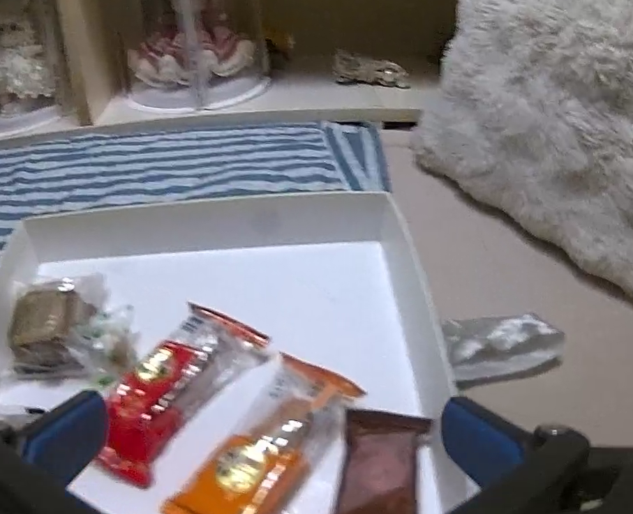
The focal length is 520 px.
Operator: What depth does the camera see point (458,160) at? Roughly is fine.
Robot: Around 20 in
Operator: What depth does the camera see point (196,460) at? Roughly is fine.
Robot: Around 12 in
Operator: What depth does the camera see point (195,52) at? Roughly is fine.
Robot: Around 23 in
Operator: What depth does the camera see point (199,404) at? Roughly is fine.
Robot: Around 13 in
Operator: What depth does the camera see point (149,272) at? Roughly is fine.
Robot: Around 17 in
